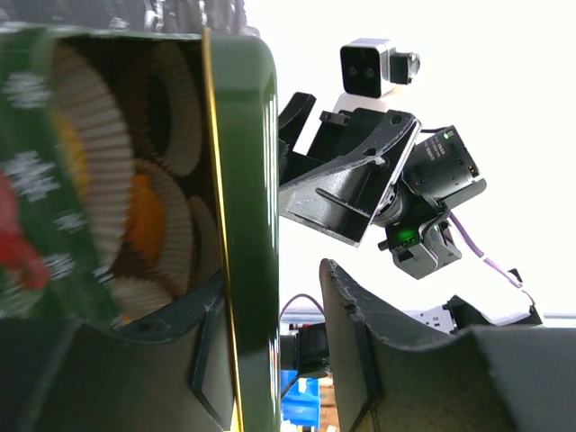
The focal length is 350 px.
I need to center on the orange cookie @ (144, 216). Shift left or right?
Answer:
left
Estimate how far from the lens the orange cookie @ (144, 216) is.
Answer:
17.7 cm
